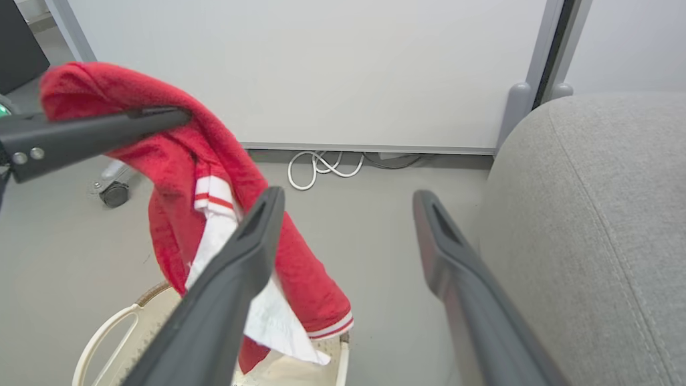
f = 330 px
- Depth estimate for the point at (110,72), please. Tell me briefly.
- Close to 13.0 centimetres.
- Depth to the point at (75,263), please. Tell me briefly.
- Roughly 69.7 centimetres.
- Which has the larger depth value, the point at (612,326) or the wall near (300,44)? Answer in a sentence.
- It's the wall near (300,44).
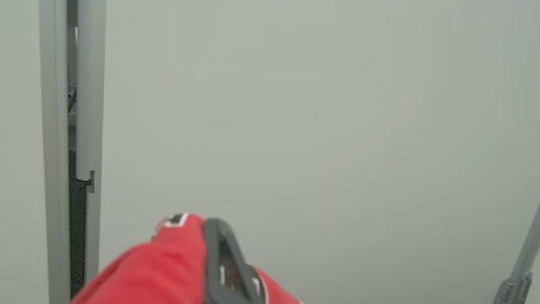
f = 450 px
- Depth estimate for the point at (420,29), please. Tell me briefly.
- Close to 78.8 centimetres.
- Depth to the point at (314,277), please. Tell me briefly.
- Roughly 85.1 centimetres.
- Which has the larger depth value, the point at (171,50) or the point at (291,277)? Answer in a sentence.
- It's the point at (291,277).
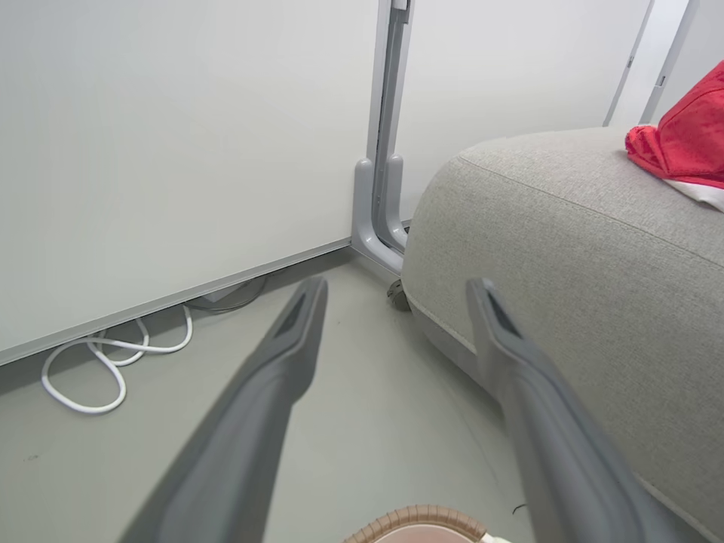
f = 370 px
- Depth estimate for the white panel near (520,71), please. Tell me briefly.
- Close to 82.9 centimetres.
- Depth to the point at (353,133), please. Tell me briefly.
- Roughly 64.7 centimetres.
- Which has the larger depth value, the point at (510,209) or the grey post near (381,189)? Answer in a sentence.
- It's the grey post near (381,189).
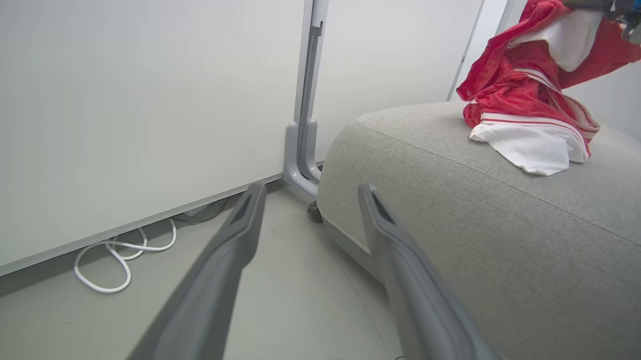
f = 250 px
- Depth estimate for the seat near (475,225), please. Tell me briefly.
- Close to 31.4 centimetres.
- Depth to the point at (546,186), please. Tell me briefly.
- Roughly 28.8 centimetres.
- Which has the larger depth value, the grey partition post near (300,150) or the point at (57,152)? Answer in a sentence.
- It's the grey partition post near (300,150).
